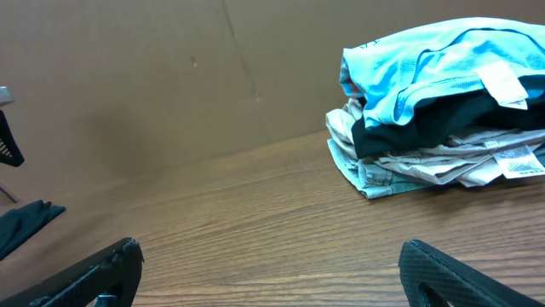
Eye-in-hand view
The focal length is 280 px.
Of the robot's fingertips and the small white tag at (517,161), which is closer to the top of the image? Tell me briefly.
The small white tag at (517,161) is closer to the top edge than the robot's fingertips.
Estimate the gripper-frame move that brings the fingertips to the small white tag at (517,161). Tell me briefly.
It's 26.1 cm right, 5.8 cm down and 19.0 cm forward.
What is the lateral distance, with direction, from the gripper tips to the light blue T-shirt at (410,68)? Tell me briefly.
Maybe 16.0 cm right.
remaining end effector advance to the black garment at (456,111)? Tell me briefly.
Something like 21.0 cm.
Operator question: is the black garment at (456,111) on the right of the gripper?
Yep.
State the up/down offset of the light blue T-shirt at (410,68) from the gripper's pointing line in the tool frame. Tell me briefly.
Around 2.7 cm up, I think.
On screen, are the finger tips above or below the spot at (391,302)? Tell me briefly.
In the picture, the finger tips are above the spot at (391,302).
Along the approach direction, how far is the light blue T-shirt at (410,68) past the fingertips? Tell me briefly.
25.8 cm ahead.
